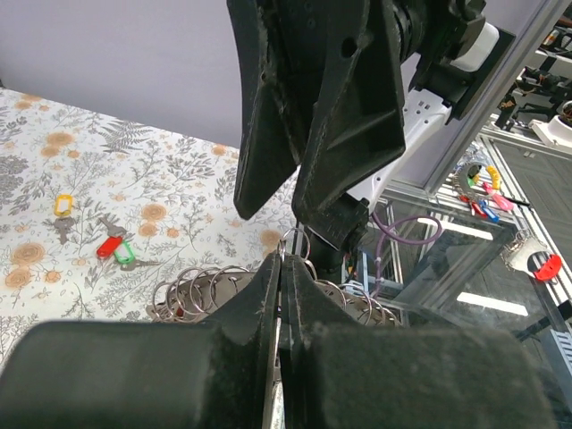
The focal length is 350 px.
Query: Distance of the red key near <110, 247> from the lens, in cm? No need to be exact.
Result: 51 cm
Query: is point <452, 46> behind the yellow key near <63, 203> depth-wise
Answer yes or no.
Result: No
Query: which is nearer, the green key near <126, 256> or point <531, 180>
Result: The green key near <126, 256>
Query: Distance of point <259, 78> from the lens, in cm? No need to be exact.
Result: 18 cm
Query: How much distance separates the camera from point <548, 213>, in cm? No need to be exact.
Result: 247 cm
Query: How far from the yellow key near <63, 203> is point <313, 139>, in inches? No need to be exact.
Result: 21 in
